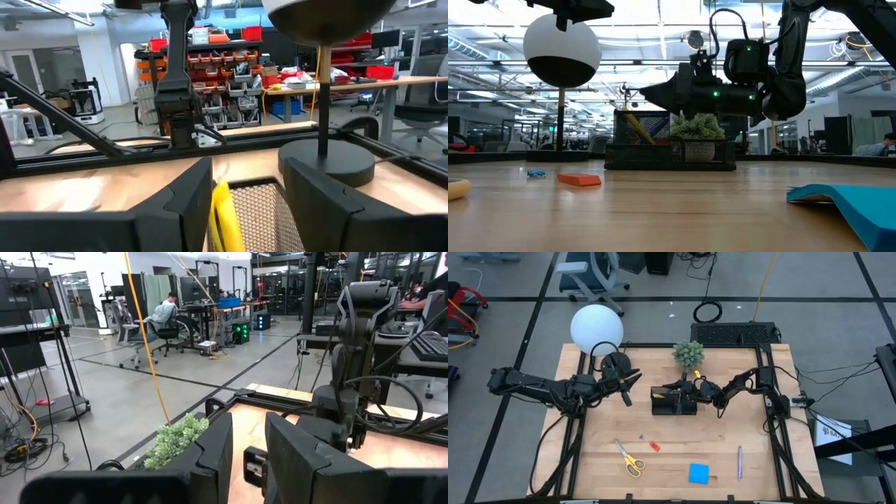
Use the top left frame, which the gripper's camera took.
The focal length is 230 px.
- the spot at (x=307, y=77) distance from viewpoint: 2.3 m.
- sensor-to-spot at (x=158, y=132) distance: 2.6 m.
- the spot at (x=177, y=32) distance to camera: 0.5 m.
- the spot at (x=63, y=17) z-depth: 4.6 m.
- which farther the spot at (x=243, y=60) vs the spot at (x=98, y=140): The spot at (x=243, y=60).
